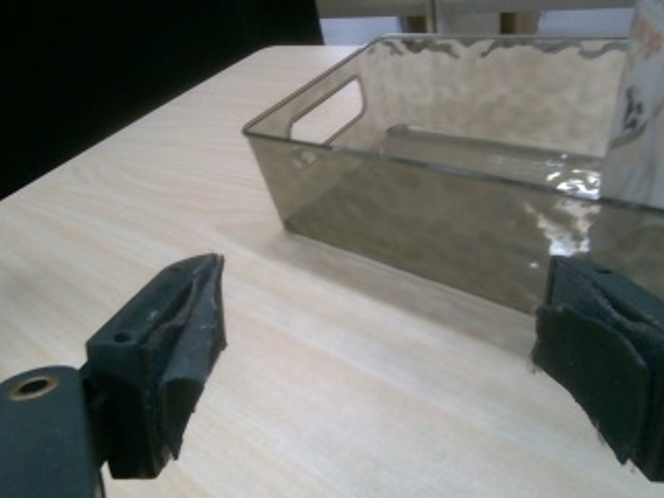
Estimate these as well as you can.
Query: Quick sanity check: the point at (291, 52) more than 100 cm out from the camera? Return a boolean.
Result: false
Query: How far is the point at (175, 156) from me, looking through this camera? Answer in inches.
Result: 17.7 in
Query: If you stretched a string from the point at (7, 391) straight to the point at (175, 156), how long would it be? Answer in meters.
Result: 0.418 m
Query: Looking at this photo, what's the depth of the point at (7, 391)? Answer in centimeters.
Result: 6.1 cm
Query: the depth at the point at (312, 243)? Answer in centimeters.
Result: 29.6 cm
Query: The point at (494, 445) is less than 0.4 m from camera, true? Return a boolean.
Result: true
